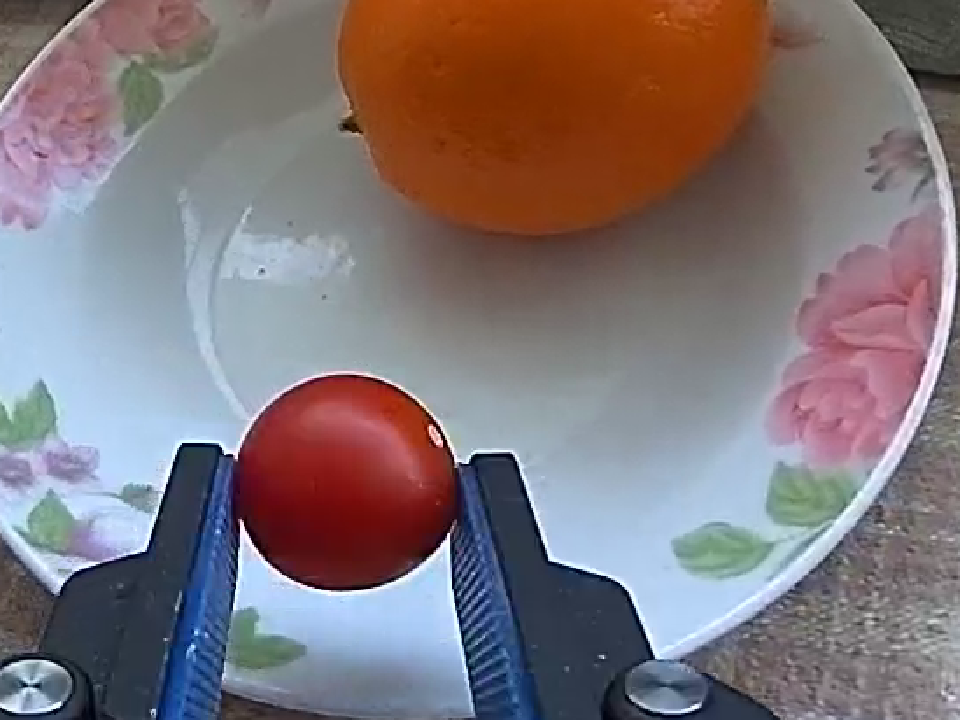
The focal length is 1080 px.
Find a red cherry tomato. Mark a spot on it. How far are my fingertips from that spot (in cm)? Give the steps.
Where the fingertips would meet: at (340, 506), depth ≈ 12.9 cm
Red cherry tomato: at (347, 484), depth ≈ 11.3 cm
Ahead = object depth − fingertip depth = 11.3 − 12.9 = -1.6 cm
Right of the fingertips ≈ 0.1 cm
Down from the fingertips ≈ -0.7 cm
Straight-line distance = √(ahead² + right² + down²) = √((-1.6)² + 0.1² + (-0.7)²) = 1.7 cm
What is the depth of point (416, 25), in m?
0.170
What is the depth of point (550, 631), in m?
0.087
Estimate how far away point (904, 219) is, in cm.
15.7
